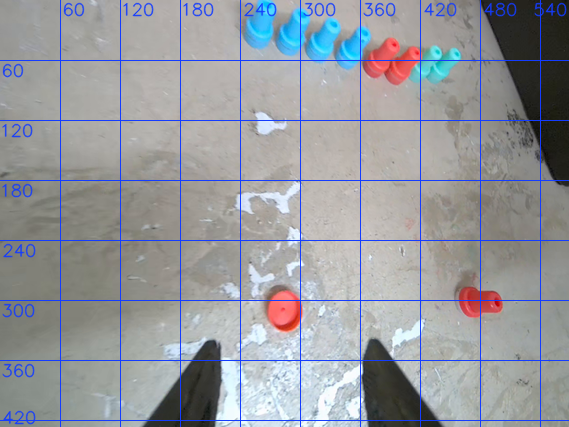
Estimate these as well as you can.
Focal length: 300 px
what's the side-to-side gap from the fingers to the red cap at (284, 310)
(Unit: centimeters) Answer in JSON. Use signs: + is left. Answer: {"left_cm": 0.8}
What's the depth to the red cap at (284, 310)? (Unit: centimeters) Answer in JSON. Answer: {"result_cm": 22.8}
